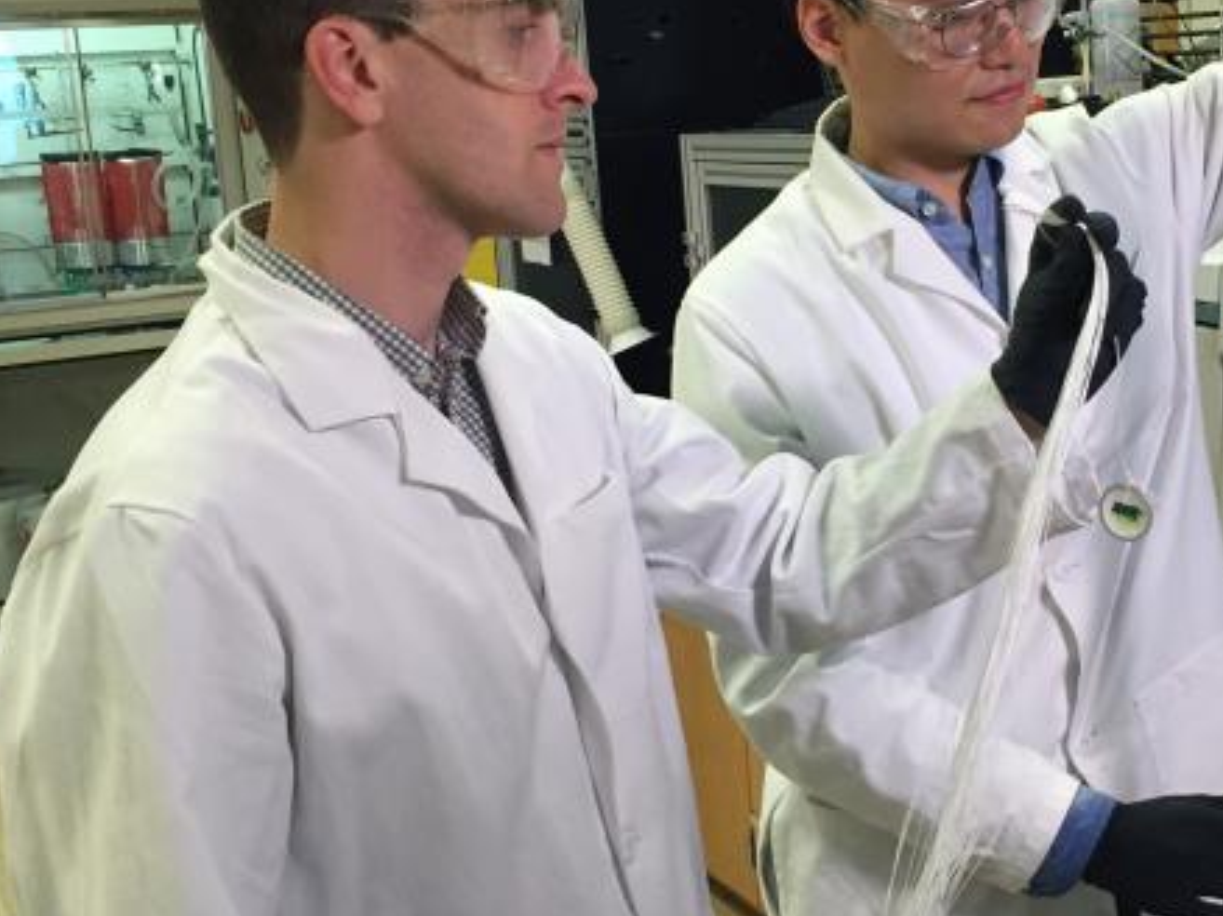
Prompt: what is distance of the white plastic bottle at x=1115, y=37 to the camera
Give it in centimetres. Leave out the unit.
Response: 280

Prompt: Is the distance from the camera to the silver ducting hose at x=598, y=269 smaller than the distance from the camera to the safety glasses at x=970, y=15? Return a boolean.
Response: False

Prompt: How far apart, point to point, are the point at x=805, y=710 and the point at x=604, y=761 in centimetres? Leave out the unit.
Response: 24

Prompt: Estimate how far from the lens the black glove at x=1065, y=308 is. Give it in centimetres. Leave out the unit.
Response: 172

